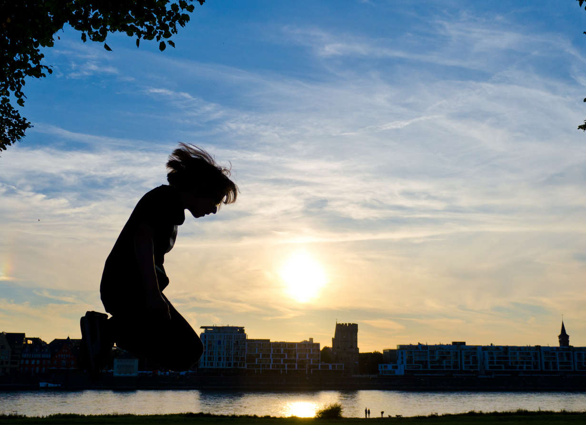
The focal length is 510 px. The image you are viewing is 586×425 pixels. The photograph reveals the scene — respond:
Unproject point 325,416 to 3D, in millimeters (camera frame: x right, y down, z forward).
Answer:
(2167, 13562, 33906)

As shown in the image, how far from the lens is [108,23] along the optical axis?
30.6 feet

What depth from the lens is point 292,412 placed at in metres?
66.8

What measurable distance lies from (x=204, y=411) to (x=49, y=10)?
60719 millimetres

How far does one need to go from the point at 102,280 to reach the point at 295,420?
30.2 m

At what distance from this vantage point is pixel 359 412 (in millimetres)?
67456

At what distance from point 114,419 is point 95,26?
28.1 m

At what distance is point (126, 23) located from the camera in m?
9.46

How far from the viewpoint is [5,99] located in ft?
45.1

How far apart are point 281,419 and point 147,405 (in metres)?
44.5

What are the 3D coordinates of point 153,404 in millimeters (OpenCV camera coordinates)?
(-19670, 27200, 71538)

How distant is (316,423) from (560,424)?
13.2 meters

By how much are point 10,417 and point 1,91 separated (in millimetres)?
28441

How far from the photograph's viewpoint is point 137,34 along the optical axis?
9737mm

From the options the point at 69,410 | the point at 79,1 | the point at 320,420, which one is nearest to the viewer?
the point at 79,1

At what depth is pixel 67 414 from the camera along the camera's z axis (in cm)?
3603

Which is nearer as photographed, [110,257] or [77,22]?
[110,257]

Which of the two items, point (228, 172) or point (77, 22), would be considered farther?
point (77, 22)

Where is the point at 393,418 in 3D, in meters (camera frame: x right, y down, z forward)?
(6.69, 13.73, 34.22)

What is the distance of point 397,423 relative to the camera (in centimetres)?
2881

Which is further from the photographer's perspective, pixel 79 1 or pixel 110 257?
pixel 79 1

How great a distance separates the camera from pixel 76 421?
98.6 feet

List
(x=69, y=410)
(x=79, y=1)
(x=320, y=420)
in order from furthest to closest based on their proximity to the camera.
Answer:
(x=69, y=410)
(x=320, y=420)
(x=79, y=1)
